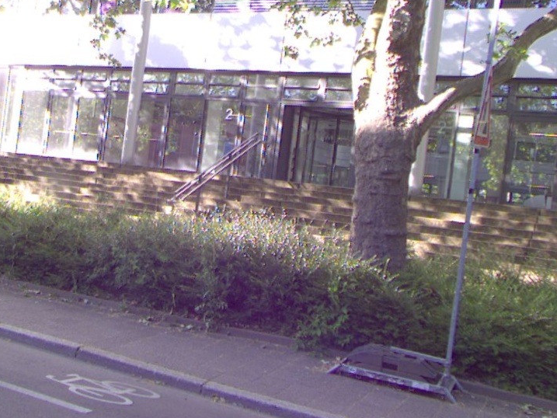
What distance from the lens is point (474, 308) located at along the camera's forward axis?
8467 millimetres

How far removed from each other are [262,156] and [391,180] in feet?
46.8

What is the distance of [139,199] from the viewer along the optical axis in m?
17.7

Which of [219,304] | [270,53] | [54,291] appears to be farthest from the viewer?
[270,53]

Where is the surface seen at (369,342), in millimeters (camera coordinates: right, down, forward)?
(914, 1348, 8362)

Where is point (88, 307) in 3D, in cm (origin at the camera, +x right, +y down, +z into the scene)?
(-237, 119, 935)

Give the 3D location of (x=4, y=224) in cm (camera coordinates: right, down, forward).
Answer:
(-422, 24, 1133)

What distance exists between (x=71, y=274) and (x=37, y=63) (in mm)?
18318

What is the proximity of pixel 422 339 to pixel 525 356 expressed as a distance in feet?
3.08

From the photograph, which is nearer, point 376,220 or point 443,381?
point 443,381

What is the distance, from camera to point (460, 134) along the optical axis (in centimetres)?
2180

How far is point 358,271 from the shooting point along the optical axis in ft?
28.5

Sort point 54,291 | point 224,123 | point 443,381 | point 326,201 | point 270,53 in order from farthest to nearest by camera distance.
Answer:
point 224,123 > point 270,53 > point 326,201 > point 54,291 > point 443,381

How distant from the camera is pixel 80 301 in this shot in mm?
9580

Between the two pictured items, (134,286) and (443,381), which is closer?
(443,381)

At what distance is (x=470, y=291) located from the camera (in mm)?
8521

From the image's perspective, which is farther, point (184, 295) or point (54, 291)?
point (54, 291)

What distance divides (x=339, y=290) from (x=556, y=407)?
2219mm

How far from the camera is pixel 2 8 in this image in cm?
1522

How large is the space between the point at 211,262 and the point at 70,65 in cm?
1856

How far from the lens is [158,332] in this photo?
28.1ft

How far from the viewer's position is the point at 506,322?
816 centimetres

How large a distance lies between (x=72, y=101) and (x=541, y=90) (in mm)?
17136
